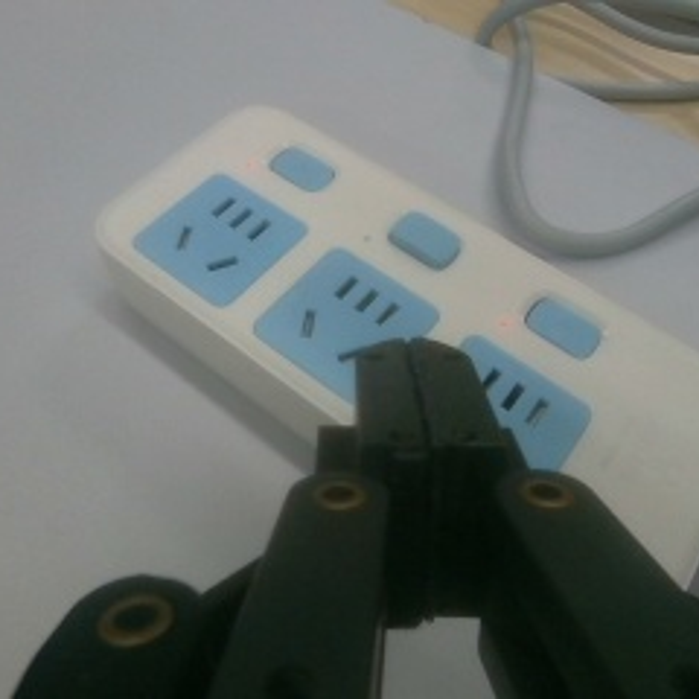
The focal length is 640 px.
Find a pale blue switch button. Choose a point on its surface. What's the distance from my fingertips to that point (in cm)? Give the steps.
Where the fingertips would meet: at (401, 386), depth ~ 11.2 cm
Pale blue switch button: at (417, 237), depth ~ 16.6 cm
Forward = object depth - fingertip depth = 16.6 - 11.2 = 5.4 cm
Right of the fingertips ~ 0.9 cm
Down from the fingertips ~ -3.6 cm
Straight-line distance = sqrt(forward**2 + right**2 + down**2) = sqrt(5.4**2 + 0.9**2 + (-3.6)**2) = 6.6 cm
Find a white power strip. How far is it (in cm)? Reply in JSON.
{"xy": [289, 257], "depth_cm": 16.4}
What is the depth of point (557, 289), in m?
0.16
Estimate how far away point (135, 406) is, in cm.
17.3
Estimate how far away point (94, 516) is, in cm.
15.7
